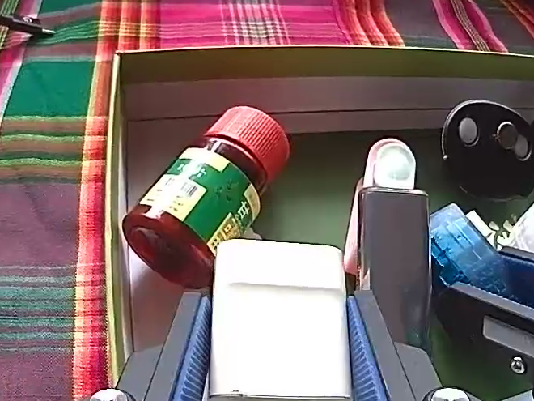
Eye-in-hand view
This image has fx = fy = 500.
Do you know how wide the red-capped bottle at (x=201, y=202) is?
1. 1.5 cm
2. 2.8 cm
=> 2
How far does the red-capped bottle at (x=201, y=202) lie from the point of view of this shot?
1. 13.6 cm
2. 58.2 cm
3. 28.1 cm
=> 1
